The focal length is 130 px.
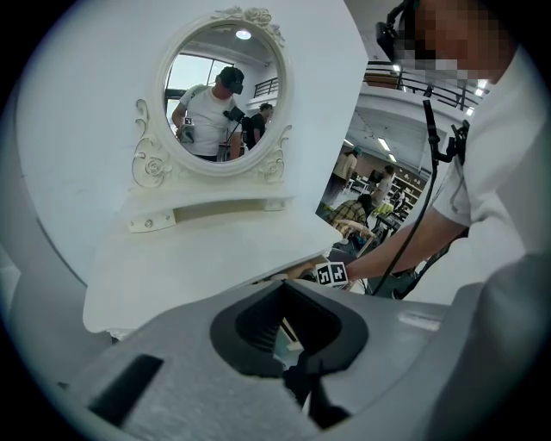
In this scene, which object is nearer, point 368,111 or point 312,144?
point 312,144

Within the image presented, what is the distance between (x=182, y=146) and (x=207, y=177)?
0.150 meters

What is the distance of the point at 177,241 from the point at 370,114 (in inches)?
181.17

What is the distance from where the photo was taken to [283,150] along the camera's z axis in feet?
2.095

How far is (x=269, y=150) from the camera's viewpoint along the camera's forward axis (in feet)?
1.896

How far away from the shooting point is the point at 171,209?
1.219 ft

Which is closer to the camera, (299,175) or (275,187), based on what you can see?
(275,187)

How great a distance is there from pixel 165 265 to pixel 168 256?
34mm

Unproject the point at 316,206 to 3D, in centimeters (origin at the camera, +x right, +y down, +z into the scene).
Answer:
(37.6, -12.5, 125.7)

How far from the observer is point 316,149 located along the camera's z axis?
0.791 metres

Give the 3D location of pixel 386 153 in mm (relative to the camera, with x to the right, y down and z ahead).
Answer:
(4021, -2438, 3732)

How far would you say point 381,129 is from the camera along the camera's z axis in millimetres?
3001

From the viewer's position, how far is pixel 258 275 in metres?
0.354

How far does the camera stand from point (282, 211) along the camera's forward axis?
2.291 feet

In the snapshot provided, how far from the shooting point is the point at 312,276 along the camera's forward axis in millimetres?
439

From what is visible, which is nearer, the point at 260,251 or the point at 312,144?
the point at 260,251

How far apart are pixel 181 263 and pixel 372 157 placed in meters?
5.927
